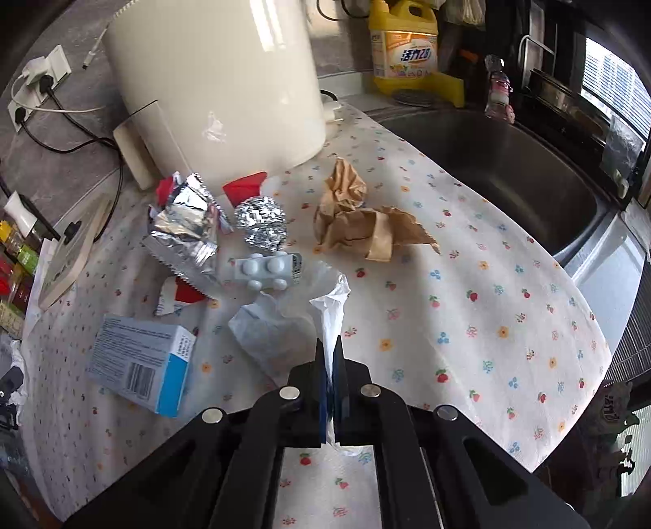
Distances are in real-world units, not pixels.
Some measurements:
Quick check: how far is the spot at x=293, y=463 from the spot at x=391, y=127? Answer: approximately 426mm
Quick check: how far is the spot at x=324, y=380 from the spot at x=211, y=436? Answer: approximately 44mm
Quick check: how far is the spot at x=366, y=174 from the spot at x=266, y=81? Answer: approximately 125mm
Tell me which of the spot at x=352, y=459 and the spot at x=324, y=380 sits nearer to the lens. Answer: the spot at x=324, y=380
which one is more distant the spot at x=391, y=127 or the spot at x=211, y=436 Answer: the spot at x=391, y=127
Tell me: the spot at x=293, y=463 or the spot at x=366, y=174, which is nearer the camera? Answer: the spot at x=293, y=463
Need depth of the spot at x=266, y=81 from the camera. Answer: approximately 162mm
